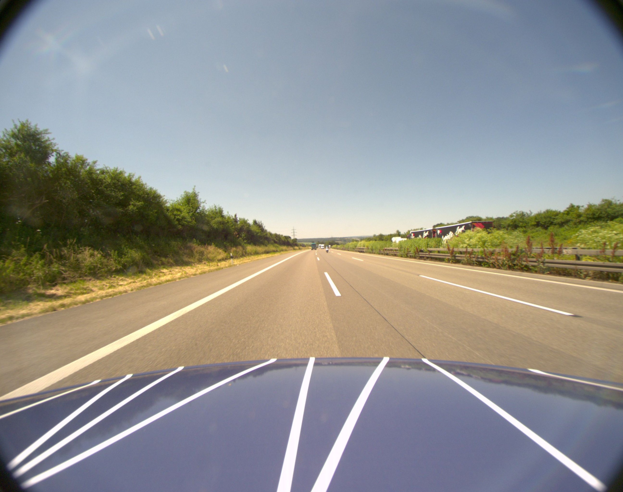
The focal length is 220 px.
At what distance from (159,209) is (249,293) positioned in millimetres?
17543

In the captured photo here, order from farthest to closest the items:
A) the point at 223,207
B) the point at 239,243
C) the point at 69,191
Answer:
the point at 239,243, the point at 223,207, the point at 69,191

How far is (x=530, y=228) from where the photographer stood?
36959mm

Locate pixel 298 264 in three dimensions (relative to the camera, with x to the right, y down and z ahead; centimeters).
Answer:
(-133, 146, 2050)

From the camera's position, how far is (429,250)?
19079 mm

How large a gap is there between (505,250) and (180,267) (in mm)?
20558

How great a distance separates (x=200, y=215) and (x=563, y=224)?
166 feet

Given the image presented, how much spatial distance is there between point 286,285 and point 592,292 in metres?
10.3

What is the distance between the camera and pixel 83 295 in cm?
851

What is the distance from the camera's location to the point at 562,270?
8691 mm

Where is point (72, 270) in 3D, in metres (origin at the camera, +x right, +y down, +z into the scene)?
(-10.56, 0.99, 9.60)

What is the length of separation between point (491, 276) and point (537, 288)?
10.3 feet

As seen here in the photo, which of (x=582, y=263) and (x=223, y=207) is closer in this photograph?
(x=582, y=263)

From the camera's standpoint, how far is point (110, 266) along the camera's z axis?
11197 mm

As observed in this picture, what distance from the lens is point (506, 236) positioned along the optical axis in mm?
13453

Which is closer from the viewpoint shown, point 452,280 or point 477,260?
point 452,280

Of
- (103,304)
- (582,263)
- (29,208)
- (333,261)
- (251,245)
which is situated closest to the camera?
(103,304)

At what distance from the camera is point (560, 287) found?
25.6 ft

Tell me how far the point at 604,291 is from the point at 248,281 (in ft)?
43.1

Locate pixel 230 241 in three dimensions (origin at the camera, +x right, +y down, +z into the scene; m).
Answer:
(-13.13, -1.12, 34.81)

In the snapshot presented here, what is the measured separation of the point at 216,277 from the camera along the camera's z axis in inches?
502

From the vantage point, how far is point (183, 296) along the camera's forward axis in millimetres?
7891

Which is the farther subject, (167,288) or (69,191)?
(69,191)
